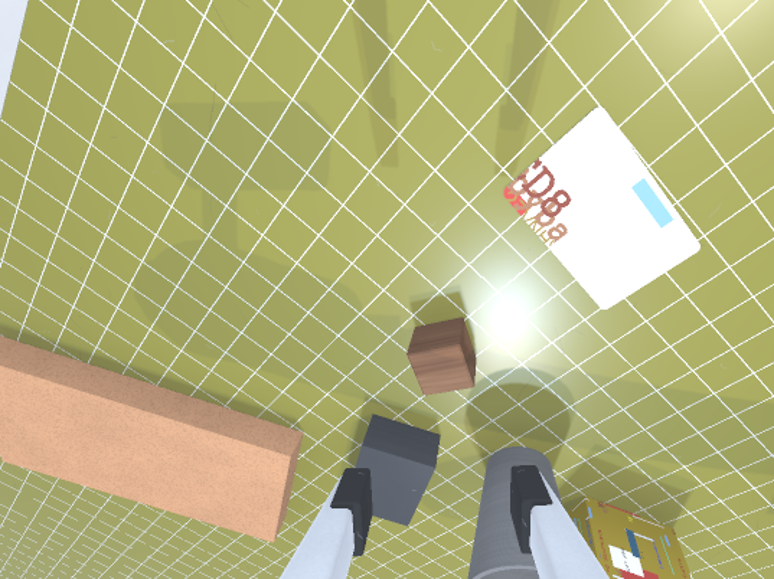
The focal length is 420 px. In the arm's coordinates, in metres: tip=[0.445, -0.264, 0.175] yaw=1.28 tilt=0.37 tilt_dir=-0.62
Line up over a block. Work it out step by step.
Block: at (443, 356)
Where the gripper would land: (465, 298)
Error right in the image: about -0.010 m
Error up in the image: about -0.020 m
Image right, in the arm's axes = (cos(yaw), sin(yaw)) = (cos(1.28), sin(1.28)) = (0.287, 0.958)
Image up, in the arm's axes = (-sin(yaw), cos(yaw)) = (-0.958, 0.287)
Move = error right * image right + error up * image up = -0.010 * (0.287, 0.958) + (-0.020) * (-0.958, 0.287) = (0.016, -0.015) m
Target = tip + move = (0.445, -0.264) + (0.016, -0.015) = (0.461, -0.279) m
Length of the move = sqrt(0.016^2 + (-0.015)^2) = 0.022 m
Lined up already (within 0.02 m)? 0.022 >= 0.02, so no
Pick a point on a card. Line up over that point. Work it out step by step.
Card: at (601, 211)
Where the gripper would land: (465, 298)
Error right in the image: about 0.063 m
Error up in the image: about 0.050 m
Image right, in the arm's axes = (cos(yaw), sin(yaw)) = (cos(1.28), sin(1.28)) = (0.287, 0.958)
Image up, in the arm's axes = (-sin(yaw), cos(yaw)) = (-0.958, 0.287)
Move = error right * image right + error up * image up = 0.063 * (0.287, 0.958) + 0.050 * (-0.958, 0.287) = (-0.030, 0.075) m
Target = tip + move = (0.445, -0.264) + (-0.030, 0.075) = (0.415, -0.189) m
Length of the move = sqrt((-0.030)^2 + 0.075^2) = 0.081 m
Lined up already (within 0.02 m)? 0.081 >= 0.02, so no
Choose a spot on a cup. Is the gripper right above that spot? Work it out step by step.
Cup: at (502, 549)
Where the gripper would land: (465, 298)
Error right in the image: about 0.027 m
Error up in the image: about -0.108 m
Image right, in the arm's axes = (cos(yaw), sin(yaw)) = (cos(1.28), sin(1.28)) = (0.287, 0.958)
Image up, in the arm's axes = (-sin(yaw), cos(yaw)) = (-0.958, 0.287)
Move = error right * image right + error up * image up = 0.027 * (0.287, 0.958) + (-0.108) * (-0.958, 0.287) = (0.111, -0.005) m
Target = tip + move = (0.445, -0.264) + (0.111, -0.005) = (0.556, -0.269) m
Length of the move = sqrt(0.111^2 + (-0.005)^2) = 0.111 m
Lined up (within 0.02 m)? 0.111 >= 0.02, so no
